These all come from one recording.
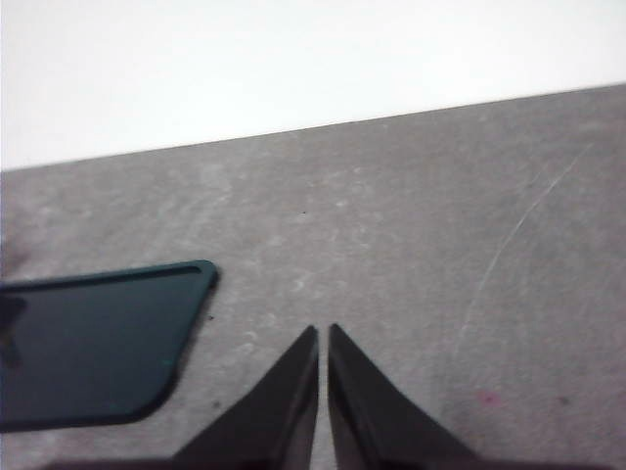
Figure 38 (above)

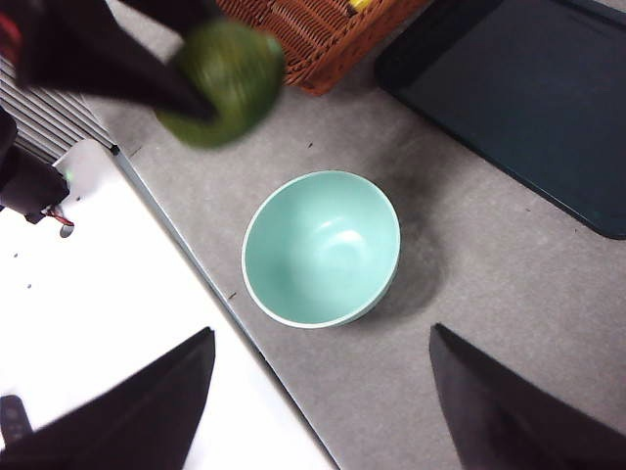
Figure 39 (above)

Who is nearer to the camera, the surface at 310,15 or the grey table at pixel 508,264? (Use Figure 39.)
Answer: The grey table at pixel 508,264.
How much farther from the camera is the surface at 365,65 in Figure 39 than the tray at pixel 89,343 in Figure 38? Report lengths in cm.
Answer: 9.9 centimetres.
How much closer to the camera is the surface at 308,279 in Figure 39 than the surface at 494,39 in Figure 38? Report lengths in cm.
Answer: 25.0 centimetres.
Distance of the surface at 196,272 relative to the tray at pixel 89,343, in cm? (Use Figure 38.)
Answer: 9.9 centimetres.
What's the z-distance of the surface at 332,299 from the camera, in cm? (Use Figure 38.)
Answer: 33.7 centimetres.
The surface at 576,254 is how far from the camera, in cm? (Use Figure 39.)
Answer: 31.2 centimetres.
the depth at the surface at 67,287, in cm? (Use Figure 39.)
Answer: 45.4 centimetres.
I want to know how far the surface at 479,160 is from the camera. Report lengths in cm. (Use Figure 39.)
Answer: 36.2 centimetres.
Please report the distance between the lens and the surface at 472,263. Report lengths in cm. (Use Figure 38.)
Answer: 34.5 centimetres.
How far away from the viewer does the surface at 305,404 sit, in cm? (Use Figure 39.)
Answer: 33.6 centimetres.
